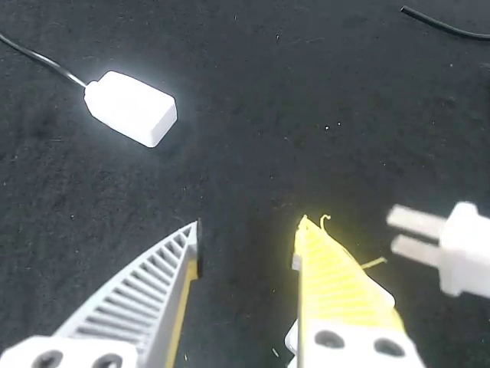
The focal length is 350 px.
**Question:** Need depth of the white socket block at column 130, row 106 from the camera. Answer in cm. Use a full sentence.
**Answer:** The white socket block at column 130, row 106 appears at a camera distance of 20.4 cm.

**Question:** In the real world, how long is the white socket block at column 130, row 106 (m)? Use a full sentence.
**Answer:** Taking its longest dimension, the white socket block at column 130, row 106 measures about 0.056 m.

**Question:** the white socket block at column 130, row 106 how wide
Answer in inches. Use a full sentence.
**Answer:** The white socket block at column 130, row 106 is roughly 1.3 in across.

